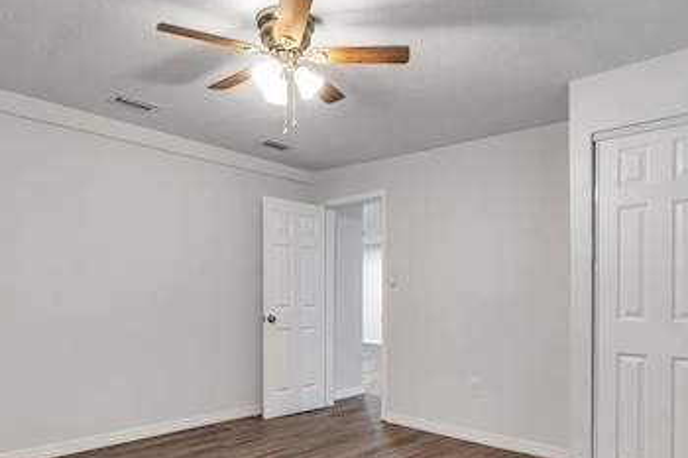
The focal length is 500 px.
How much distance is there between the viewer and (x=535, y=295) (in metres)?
3.90

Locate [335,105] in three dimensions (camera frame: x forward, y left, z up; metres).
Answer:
(3.70, 0.07, 0.84)

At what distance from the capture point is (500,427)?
3908mm

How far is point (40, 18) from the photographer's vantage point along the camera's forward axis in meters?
2.64

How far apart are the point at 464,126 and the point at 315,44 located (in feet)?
5.58

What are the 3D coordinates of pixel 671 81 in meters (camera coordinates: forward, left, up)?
(2.97, -1.81, 0.78)

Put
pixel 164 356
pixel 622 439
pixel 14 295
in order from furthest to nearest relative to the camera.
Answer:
1. pixel 164 356
2. pixel 14 295
3. pixel 622 439

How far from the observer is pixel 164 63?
3.10 metres

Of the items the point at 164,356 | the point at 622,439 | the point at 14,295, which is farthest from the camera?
the point at 164,356

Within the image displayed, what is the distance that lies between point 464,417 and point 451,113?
2.49 meters

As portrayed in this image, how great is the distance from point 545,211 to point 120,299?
3457mm

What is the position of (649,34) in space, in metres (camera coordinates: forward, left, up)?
(2.80, -1.57, 0.97)

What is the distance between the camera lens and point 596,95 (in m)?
3.23

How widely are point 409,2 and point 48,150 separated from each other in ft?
9.26

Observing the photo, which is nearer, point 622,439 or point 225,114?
point 622,439

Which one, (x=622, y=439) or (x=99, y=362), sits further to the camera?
(x=99, y=362)

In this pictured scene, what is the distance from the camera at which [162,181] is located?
439 centimetres

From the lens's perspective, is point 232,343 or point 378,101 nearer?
point 378,101

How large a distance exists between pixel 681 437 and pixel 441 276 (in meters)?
2.20

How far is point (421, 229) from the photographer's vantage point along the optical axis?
470 centimetres

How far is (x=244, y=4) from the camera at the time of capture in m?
2.49

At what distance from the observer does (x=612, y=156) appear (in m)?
3.12

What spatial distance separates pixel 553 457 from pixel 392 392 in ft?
5.10
